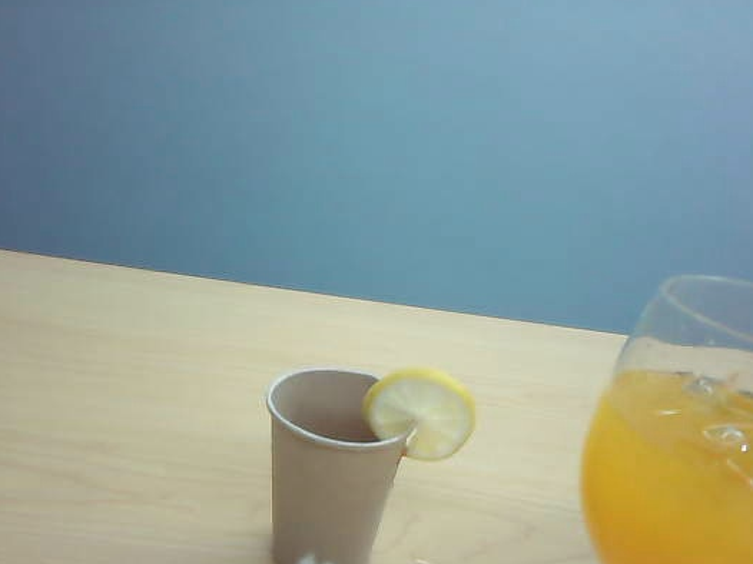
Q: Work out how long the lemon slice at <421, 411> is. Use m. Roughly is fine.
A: 0.05 m
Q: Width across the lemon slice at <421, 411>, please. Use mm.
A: 35 mm
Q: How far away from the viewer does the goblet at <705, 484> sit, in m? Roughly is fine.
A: 0.17 m
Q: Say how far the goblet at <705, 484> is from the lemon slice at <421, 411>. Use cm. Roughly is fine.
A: 15 cm
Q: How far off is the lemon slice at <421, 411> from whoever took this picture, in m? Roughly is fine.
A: 0.31 m
